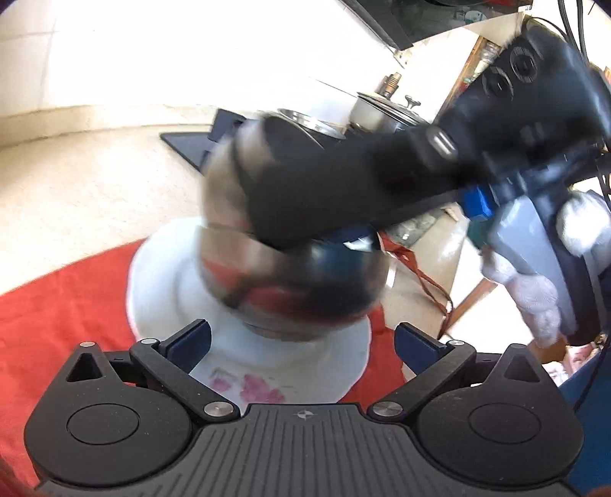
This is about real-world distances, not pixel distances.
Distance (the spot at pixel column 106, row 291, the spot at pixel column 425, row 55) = 1.32 m
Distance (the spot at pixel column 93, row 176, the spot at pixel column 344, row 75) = 0.84 m
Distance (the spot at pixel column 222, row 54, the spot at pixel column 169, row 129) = 0.20 m
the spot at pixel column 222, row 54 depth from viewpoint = 0.48 m
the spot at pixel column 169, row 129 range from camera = 0.51 m
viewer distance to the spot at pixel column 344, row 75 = 0.83 m
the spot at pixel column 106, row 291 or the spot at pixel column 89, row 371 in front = the spot at pixel column 89, row 371
